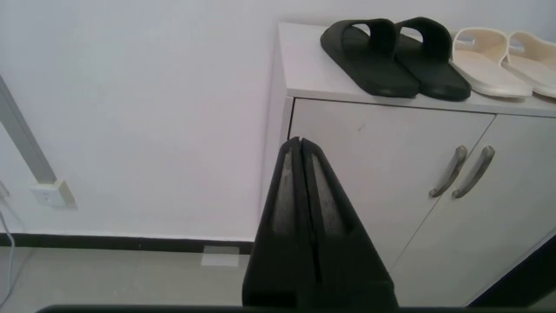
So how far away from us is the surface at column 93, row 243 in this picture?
81.2 cm

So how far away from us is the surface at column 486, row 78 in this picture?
33.1 cm

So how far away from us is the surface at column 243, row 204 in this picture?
75.6 cm

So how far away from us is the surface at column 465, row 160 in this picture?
36.1 cm

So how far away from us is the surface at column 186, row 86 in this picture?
55.2 cm

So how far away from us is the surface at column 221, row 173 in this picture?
68.4 cm

